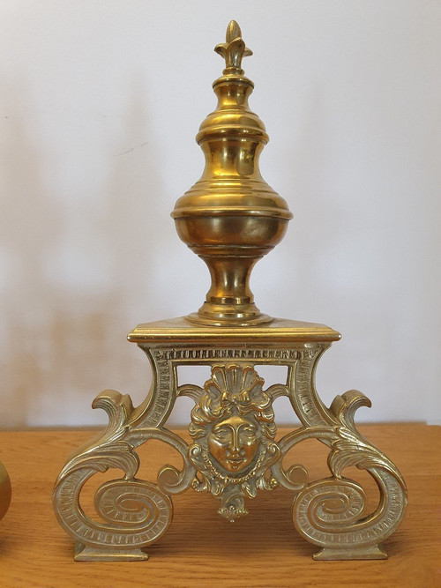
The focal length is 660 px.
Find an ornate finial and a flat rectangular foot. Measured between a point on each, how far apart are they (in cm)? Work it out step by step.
Ornate finial: pixel (230, 197), depth ≈ 45.0 cm
Flat rectangular foot: pixel (108, 554), depth ≈ 46.1 cm
Gap across the image ≈ 26.3 cm
Depth gap = 46.1 - 45.0 = 1.1 cm
Distance = √(gap across the image² + depth gap²) = √(26.3² + 1.1²) = 26.3 cm
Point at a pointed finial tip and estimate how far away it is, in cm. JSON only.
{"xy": [233, 49], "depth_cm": 47.1}
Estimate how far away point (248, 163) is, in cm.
47.5
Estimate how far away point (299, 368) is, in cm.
46.3
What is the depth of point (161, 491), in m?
0.46
